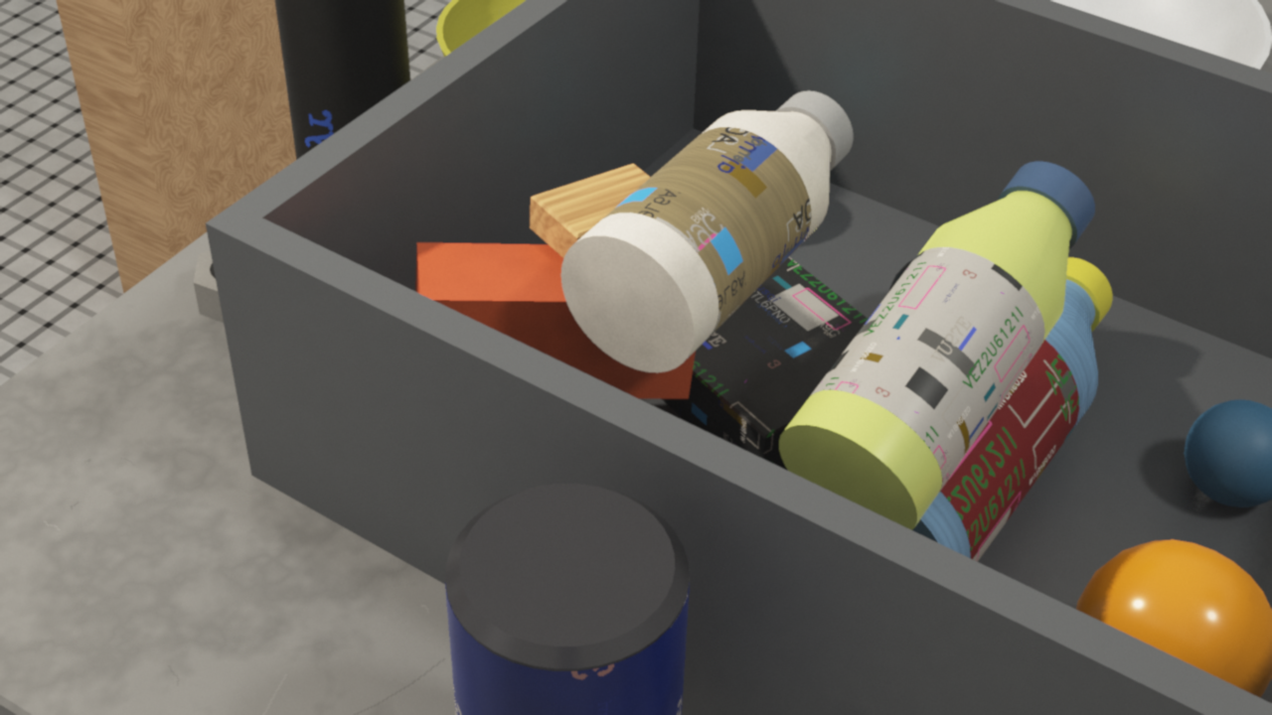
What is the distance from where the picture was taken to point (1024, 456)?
0.604 meters

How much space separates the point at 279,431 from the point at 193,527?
0.165ft

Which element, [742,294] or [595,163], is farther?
[595,163]

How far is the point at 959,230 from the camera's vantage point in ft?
1.855

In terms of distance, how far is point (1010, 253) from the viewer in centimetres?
55.5

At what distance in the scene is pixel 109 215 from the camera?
2062 mm

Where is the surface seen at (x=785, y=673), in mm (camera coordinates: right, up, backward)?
(46, -97, -533)

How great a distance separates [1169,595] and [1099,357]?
0.193 metres

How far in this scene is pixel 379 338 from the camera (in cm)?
55.9

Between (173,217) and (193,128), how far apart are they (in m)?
0.108

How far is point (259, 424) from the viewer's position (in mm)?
635

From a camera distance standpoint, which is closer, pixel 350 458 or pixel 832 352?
pixel 350 458

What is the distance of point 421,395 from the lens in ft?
1.848

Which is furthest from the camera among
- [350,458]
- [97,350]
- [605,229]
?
[97,350]

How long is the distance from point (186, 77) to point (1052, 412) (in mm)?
1516

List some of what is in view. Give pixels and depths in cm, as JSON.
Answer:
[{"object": "bottle", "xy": [942, 350], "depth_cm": 53.6}]

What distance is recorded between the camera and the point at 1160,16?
881 millimetres

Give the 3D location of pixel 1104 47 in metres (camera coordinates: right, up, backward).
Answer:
(0.182, 0.121, -0.680)
